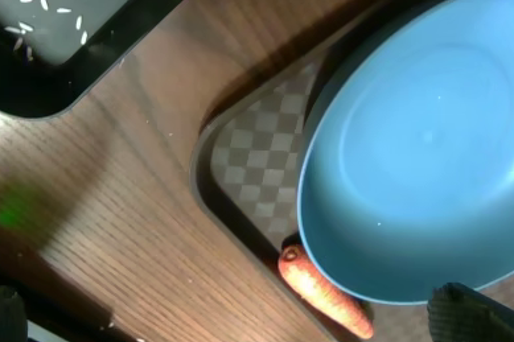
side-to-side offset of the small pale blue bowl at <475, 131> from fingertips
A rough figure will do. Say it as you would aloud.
One hundred sixty-one millimetres right.
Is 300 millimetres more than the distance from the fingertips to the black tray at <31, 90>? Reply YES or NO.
YES.
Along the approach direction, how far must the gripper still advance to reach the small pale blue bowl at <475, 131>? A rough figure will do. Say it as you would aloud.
One hundred eighty-one millimetres.
